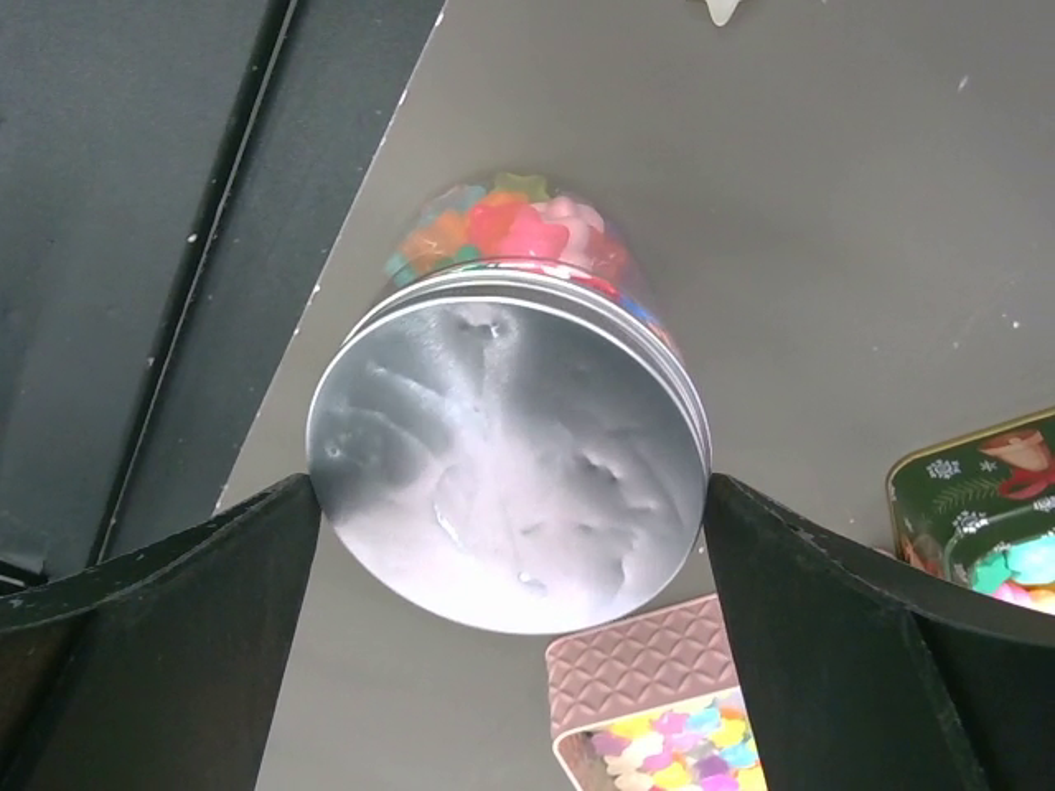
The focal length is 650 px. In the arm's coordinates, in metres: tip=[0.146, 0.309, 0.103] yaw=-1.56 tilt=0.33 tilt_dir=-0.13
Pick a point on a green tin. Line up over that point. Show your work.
Green tin: pixel (973, 498)
Going straight down, the gripper lands at: (511, 488)
Offset right in the picture ≈ 0.171 m
Offset up in the picture ≈ -0.056 m
Picture right, in the arm's axes = (cos(yaw), sin(yaw)) = (cos(-1.56), sin(-1.56)) = (0.011, -1.000)
Picture up, in the arm's axes = (-sin(yaw), cos(yaw)) = (1.000, 0.011)
Move = offset right · picture right + offset up · picture up = 0.171 · (0.011, -1.000) + (-0.056) · (1.000, 0.011) = (-0.054, -0.172) m
Target = tip + move = (0.146, 0.309) + (-0.054, -0.172) = (0.092, 0.137) m
Length of the move = √((-0.054)² + (-0.172)²) = 0.180 m
Lined up to begin with (within 0.02 m)? 0.180 ≥ 0.02, so no
